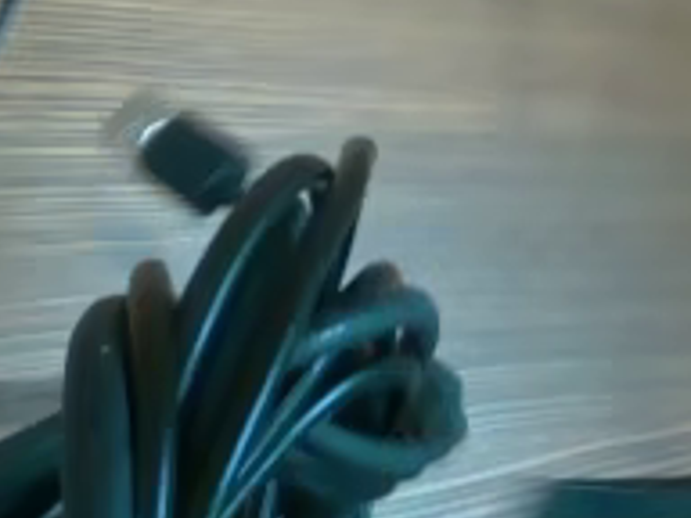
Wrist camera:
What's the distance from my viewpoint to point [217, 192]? Approximately 34.8 cm
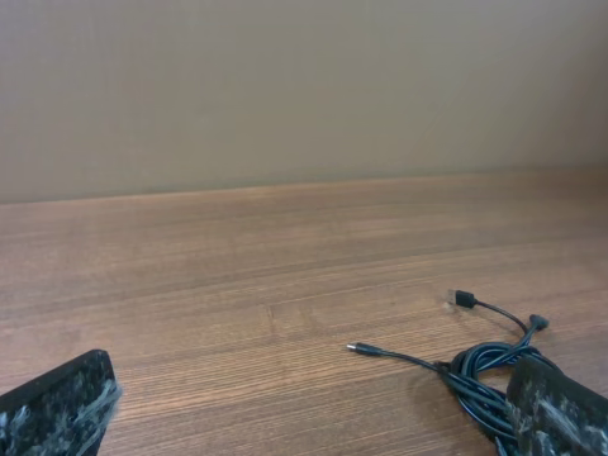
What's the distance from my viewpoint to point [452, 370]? Approximately 30.6 cm
